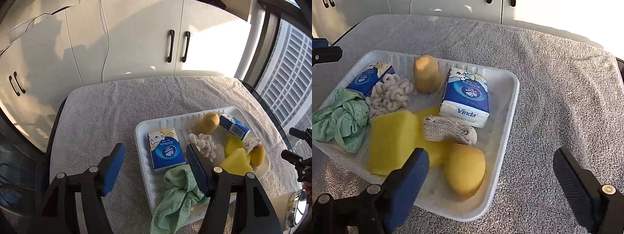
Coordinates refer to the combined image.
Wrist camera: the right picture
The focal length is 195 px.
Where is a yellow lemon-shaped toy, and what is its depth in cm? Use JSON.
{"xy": [464, 170], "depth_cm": 16.8}
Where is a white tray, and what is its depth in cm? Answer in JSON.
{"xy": [510, 100], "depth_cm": 23.9}
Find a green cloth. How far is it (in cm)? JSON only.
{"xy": [337, 117], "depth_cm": 18.4}
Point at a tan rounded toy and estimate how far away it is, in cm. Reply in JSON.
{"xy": [426, 73], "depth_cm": 24.2}
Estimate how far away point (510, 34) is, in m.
0.392
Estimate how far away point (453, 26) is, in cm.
41.2
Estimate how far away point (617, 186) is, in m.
0.187
